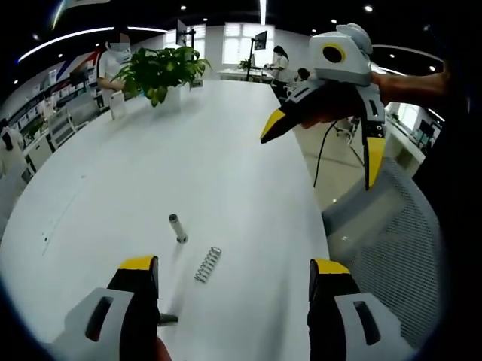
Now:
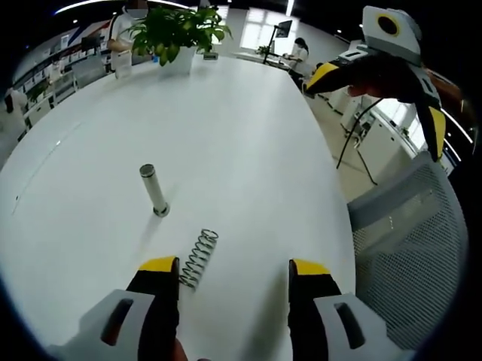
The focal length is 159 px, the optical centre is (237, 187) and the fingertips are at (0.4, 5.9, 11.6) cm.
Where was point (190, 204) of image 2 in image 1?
[201, 232]
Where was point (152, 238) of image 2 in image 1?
[178, 260]
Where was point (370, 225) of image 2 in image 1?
[343, 226]
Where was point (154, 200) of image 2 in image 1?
[177, 232]
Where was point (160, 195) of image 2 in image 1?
[181, 229]
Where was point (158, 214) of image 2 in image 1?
[180, 242]
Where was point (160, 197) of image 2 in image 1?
[181, 230]
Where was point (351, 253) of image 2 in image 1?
[325, 254]
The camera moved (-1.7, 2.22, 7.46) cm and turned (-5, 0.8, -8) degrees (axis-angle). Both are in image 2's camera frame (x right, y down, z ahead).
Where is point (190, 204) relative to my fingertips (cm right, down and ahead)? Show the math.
Match in image 1: (201, 232)
Lens distortion: small
Without the rotation = (201, 232) rotated by (5, -0.8, 8) degrees = (195, 212)
Disparity in y = 212 - 204 = 8 px, too small to triangulate
Depth: about 15.4 cm
Right of the camera = (x - centre x) * depth / focal length = (190 - 237) * 15.4 / 159 = -4.6 cm
Down from the camera = (y - centre y) * depth / focal length = (204 - 187) * 15.4 / 159 = 1.6 cm
From the fingertips = (right, down, depth) - fingertips = (-4.6, 1.6, 15.4) - (0.4, 5.9, 11.6) = (-5.0, -4.3, 3.8) cm
Would the fingertips close on that exact spot? no
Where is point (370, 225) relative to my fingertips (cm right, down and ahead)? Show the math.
Match in image 1: (343, 226)
Lens distortion: too large to triangulate
Depth: about 16.8 cm
Right of the camera: about 19.6 cm
Down from the camera: about 5.5 cm
From the fingertips = (right, down, depth) - fingertips = (19.6, 5.5, 16.8) - (0.4, 5.9, 11.6) = (19.2, -0.4, 5.2) cm
Would the fingertips close on that exact spot? no
